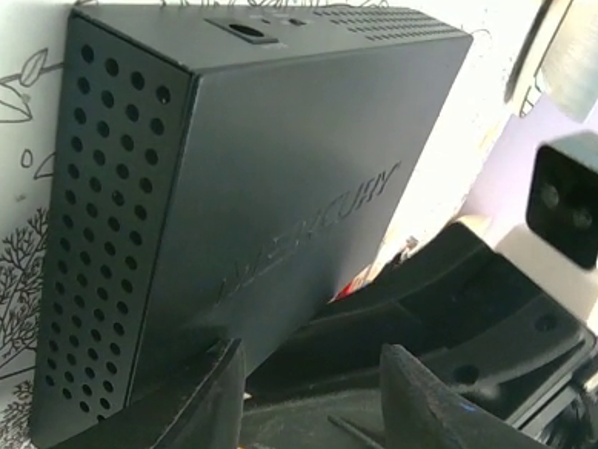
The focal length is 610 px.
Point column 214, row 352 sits 0.130 metres from the camera.
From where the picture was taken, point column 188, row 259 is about 0.109 metres away.
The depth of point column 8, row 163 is 0.096 metres.
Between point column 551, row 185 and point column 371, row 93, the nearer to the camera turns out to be point column 371, row 93.
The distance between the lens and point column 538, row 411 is 0.203 metres.
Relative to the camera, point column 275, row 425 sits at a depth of 0.182 metres.
